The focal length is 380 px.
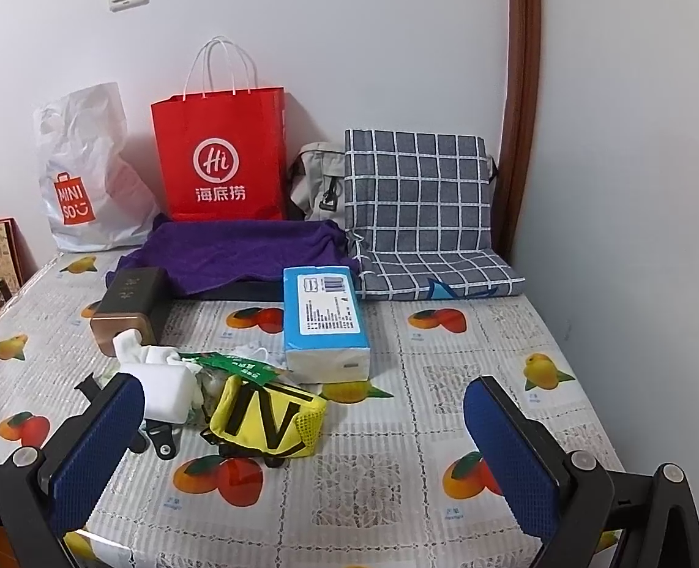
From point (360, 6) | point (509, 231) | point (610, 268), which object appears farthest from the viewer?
point (509, 231)

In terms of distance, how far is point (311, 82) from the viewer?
2.173ft

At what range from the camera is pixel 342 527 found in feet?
0.882

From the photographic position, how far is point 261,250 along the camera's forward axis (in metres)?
0.646

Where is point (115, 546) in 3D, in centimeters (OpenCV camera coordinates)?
(-18.9, 23.0, 21.7)

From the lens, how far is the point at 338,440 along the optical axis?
1.136 ft

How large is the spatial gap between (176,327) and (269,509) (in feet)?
0.955

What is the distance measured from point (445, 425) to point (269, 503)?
190 mm

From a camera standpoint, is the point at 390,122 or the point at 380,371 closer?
the point at 380,371

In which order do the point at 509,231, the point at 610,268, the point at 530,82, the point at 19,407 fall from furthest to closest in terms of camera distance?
the point at 509,231 > the point at 530,82 > the point at 610,268 > the point at 19,407

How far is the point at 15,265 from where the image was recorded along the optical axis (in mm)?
747

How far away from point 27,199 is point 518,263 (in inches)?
49.01

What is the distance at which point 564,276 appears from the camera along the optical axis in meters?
0.640

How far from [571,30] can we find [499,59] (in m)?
0.197

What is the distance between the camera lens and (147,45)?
22.24 inches

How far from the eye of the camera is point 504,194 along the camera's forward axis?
0.793 meters

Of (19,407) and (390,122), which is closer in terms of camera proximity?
(19,407)

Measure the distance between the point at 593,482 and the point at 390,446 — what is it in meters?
0.304

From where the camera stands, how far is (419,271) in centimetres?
58.4

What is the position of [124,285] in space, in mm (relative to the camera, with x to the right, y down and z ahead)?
(-298, 4, 438)

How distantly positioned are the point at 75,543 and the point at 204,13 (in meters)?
0.837

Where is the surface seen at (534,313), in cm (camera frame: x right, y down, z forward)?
(29.0, 4.8, 53.8)

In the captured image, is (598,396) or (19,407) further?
(598,396)
